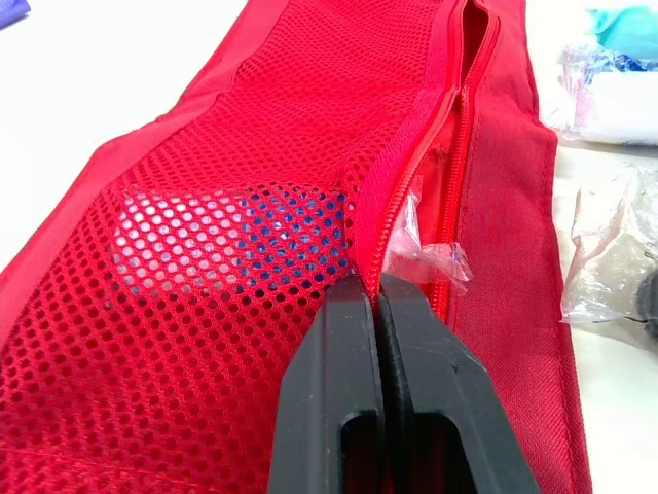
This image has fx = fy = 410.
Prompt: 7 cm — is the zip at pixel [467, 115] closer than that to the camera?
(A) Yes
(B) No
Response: (B) No

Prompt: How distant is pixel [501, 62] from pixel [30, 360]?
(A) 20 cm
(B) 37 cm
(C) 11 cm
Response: (A) 20 cm

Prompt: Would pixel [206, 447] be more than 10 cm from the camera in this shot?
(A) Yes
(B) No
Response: (B) No

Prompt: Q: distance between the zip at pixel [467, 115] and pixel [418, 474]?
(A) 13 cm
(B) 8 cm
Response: (A) 13 cm

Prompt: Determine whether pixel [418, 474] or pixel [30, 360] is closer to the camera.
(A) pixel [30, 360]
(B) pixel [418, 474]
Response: (B) pixel [418, 474]

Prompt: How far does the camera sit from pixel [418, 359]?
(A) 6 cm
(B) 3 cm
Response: (A) 6 cm

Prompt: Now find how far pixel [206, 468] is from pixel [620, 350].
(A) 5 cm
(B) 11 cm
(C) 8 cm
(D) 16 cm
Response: (B) 11 cm

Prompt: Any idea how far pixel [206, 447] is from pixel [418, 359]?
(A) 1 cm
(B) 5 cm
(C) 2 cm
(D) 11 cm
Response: (B) 5 cm

